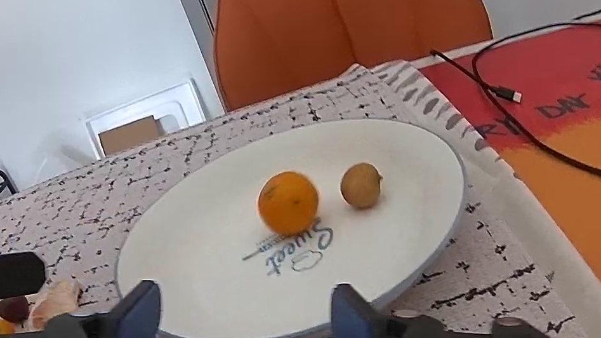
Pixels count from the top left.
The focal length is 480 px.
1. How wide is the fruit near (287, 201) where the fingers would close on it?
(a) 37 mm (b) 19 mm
a
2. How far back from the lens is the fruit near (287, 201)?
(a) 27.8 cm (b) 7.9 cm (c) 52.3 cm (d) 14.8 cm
a
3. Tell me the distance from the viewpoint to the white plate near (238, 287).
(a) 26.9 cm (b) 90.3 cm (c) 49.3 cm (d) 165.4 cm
a
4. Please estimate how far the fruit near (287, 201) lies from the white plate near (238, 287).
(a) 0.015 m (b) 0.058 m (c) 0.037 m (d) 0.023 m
b
